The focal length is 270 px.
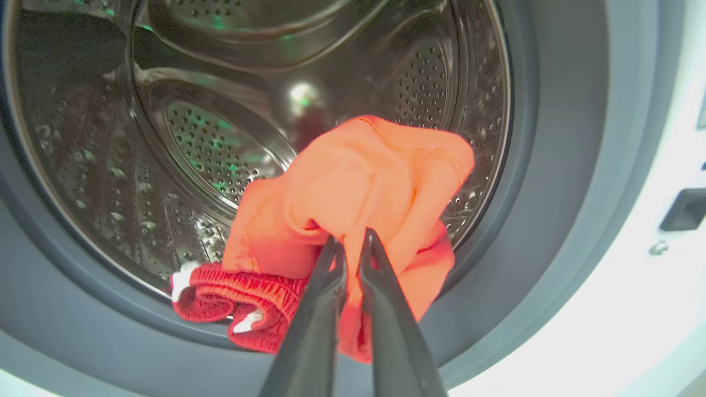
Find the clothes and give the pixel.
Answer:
(364, 176)

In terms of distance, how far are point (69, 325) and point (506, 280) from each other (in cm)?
26.6

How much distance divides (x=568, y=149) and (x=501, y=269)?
67mm

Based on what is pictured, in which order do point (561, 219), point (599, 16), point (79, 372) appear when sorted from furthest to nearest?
point (79, 372), point (561, 219), point (599, 16)

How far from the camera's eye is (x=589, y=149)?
10.5cm

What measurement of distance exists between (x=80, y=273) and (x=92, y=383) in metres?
0.077

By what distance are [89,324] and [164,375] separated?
2.37 inches

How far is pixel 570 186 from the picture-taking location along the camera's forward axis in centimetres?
11.3

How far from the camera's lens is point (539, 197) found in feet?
0.398

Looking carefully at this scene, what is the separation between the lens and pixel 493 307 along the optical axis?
5.85 inches

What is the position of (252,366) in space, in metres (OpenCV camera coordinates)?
(-0.079, 0.120, 0.207)

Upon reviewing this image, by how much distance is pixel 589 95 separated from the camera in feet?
0.315

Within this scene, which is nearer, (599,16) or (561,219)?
(599,16)

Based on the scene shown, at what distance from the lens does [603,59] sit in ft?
0.293

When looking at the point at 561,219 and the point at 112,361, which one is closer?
the point at 561,219

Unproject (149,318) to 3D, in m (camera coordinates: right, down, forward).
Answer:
(-0.161, 0.083, 0.206)

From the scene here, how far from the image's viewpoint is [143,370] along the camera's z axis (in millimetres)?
175

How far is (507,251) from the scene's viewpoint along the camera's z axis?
13.9cm
